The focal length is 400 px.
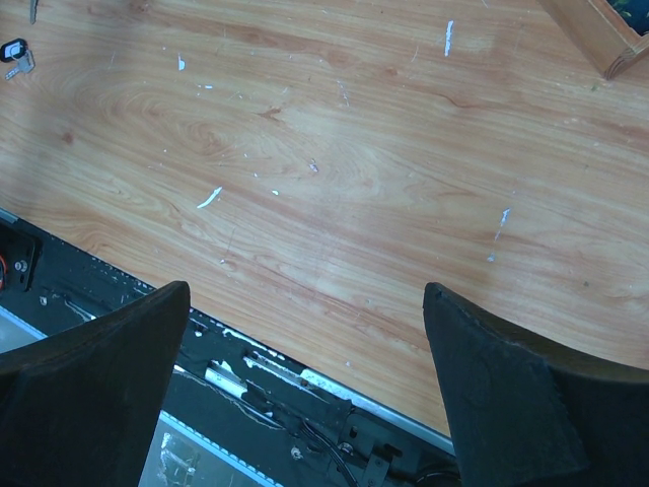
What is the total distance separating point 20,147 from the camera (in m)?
0.479

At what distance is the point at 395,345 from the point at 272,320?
11.5 cm

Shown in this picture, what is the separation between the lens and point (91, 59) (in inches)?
16.95

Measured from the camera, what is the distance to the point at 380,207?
324mm

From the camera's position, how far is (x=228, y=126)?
14.65 inches

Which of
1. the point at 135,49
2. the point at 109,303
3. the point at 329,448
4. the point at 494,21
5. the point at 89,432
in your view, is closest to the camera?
the point at 89,432

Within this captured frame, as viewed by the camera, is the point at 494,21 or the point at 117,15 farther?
the point at 117,15

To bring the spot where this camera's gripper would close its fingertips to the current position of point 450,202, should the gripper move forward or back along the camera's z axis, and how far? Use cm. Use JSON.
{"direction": "forward", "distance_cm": 15.6}

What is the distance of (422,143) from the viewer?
310 millimetres

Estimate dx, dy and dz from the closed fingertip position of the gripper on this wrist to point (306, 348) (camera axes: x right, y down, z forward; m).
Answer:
(-0.007, 0.077, 0.206)

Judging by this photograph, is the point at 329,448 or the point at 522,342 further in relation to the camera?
the point at 329,448

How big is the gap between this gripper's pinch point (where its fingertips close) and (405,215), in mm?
189

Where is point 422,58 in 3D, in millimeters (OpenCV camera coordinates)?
(79, -143, 307)

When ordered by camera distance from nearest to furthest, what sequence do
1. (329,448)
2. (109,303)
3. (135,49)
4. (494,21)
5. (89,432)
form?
(89,432), (494,21), (329,448), (135,49), (109,303)

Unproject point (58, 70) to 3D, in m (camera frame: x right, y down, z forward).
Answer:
(-0.304, -0.197, 0.450)

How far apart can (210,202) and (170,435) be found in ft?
0.821

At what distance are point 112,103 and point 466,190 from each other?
0.375m

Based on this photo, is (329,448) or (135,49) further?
(135,49)

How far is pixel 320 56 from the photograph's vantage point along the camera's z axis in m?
0.337

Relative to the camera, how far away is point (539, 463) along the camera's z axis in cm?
7.3

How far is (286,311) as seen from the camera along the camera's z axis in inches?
14.17

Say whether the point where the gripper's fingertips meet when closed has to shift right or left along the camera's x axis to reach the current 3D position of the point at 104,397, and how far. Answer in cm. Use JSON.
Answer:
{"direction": "left", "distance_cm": 4.5}

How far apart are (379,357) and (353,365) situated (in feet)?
0.082

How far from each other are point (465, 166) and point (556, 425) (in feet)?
0.848

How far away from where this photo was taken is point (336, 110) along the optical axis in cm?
33.4

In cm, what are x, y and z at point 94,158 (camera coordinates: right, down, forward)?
(-25.3, -9.2, 43.6)

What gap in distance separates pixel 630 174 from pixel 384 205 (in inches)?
6.63
